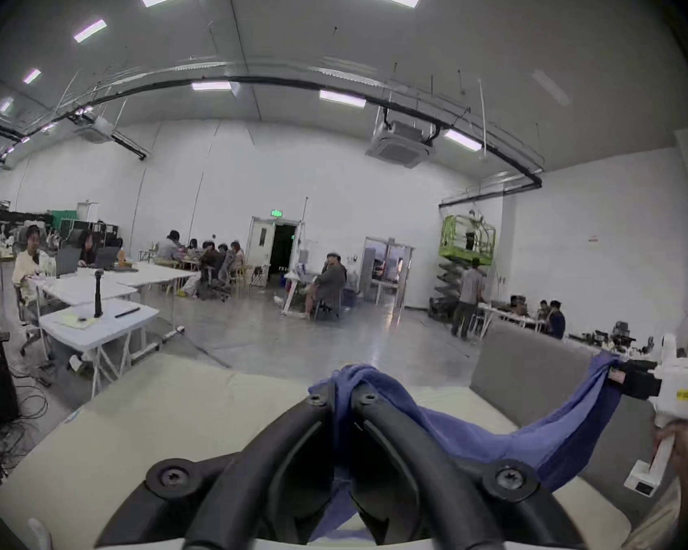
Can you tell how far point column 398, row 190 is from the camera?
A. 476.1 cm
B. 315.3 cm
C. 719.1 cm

C

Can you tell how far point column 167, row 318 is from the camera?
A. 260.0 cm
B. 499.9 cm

A

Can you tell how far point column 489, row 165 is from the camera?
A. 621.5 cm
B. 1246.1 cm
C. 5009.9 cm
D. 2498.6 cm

A

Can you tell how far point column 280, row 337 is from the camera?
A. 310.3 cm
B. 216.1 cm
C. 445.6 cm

A

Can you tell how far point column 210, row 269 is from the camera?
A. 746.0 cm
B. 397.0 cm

B

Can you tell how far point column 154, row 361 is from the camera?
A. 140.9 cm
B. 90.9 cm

B

